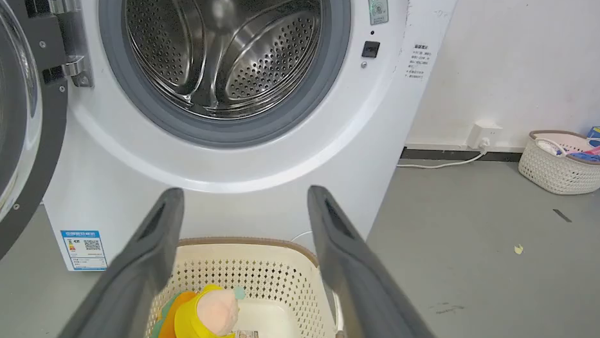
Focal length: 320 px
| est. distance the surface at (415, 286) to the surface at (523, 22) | 36.1 inches |
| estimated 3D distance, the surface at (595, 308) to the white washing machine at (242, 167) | 34.8 inches |
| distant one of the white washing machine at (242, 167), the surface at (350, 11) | the white washing machine at (242, 167) |
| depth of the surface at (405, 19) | 18.0 inches |
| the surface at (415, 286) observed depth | 29.3 inches |
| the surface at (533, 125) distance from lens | 51.7 inches |
